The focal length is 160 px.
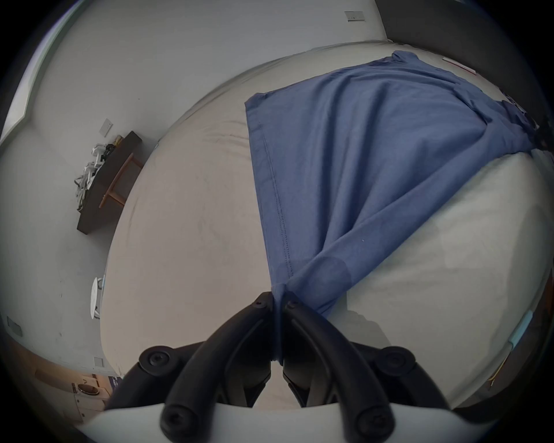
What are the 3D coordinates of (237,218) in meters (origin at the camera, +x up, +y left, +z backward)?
(0.004, 0.046, -0.185)

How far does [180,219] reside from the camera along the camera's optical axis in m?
0.239

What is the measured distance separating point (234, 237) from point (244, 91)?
623 mm

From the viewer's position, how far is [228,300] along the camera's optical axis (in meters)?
0.142

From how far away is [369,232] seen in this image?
0.107 m

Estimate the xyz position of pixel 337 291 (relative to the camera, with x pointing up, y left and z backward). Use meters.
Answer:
(-0.050, -0.044, -0.107)

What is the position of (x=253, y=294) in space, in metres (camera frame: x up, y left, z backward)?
(-0.064, 0.021, -0.136)

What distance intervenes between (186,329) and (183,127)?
854 millimetres

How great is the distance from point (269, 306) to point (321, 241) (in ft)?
0.225

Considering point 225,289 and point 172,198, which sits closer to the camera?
point 225,289

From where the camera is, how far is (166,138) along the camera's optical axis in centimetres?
73.3

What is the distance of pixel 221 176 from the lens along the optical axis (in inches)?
9.52

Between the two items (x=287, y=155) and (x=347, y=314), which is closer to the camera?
(x=347, y=314)

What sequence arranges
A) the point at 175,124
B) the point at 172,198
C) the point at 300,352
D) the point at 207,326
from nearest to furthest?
the point at 300,352
the point at 207,326
the point at 172,198
the point at 175,124

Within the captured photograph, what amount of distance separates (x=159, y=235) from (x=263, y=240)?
22.2 cm

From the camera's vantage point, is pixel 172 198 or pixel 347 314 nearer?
pixel 347 314

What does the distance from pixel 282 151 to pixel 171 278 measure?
22.9 centimetres

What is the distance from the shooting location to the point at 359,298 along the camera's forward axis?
11.2 centimetres

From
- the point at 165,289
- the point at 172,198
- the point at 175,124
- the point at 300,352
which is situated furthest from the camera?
the point at 175,124

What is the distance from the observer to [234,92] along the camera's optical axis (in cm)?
57.9

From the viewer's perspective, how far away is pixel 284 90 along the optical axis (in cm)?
31.2

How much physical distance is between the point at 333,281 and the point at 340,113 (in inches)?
8.66

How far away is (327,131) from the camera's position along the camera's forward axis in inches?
6.99
